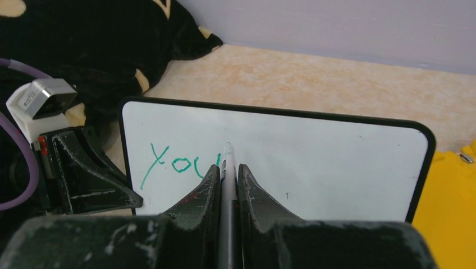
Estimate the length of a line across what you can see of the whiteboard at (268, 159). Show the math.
Real size ≈ 30.8 cm
Opposite edges: (124, 155), (428, 164)
Apparent size = √((428 - 124)² + (164 - 155)²) = 304 px
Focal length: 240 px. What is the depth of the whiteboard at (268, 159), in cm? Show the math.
Distance from the camera = focal length · real size / apparent size = 240 · 30.8 / 304 = 24.3 cm
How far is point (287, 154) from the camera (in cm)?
23.4
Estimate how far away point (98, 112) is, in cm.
45.2
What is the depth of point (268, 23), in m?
0.548
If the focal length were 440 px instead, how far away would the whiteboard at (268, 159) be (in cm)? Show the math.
Distance from the camera = focal length · real size / apparent size = 440 · 30.8 / 304 = 44.6 cm
